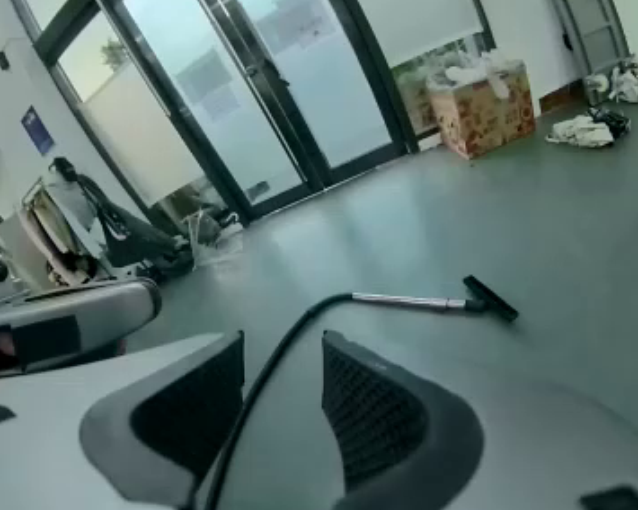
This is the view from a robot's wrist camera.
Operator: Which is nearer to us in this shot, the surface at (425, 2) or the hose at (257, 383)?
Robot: The hose at (257, 383).
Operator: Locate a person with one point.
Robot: Not in this picture.
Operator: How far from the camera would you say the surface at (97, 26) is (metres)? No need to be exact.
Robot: About 1.3 metres.
